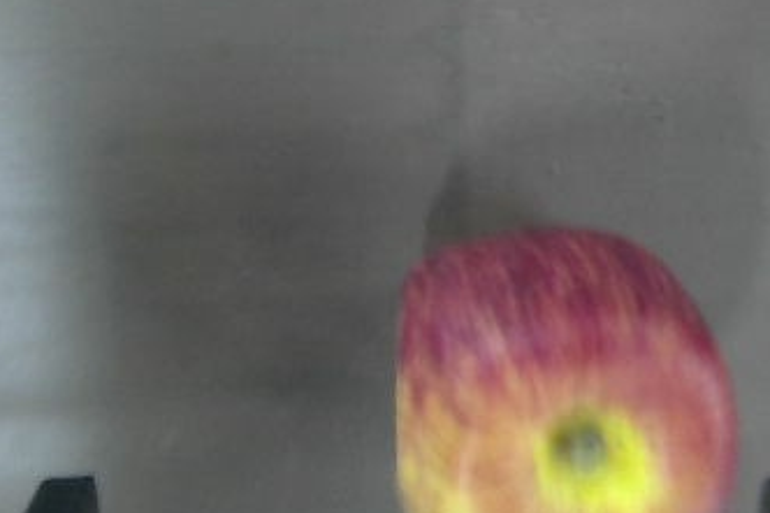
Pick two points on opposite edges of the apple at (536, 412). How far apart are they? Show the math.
Physical size: about 5.6 cm
Opposite edges: (397, 412), (734, 412)
Apparent size = 734 - 397 = 337 px
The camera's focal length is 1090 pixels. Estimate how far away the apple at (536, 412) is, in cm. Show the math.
Distance = focal length * physical size / apparent size = 1090 * 5.6 / 337 = 18.1 cm
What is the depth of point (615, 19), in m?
0.223
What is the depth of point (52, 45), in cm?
22.6
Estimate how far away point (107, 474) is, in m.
0.248
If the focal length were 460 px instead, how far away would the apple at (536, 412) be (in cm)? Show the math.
Distance = focal length * physical size / apparent size = 460 * 5.6 / 337 = 7.6 cm
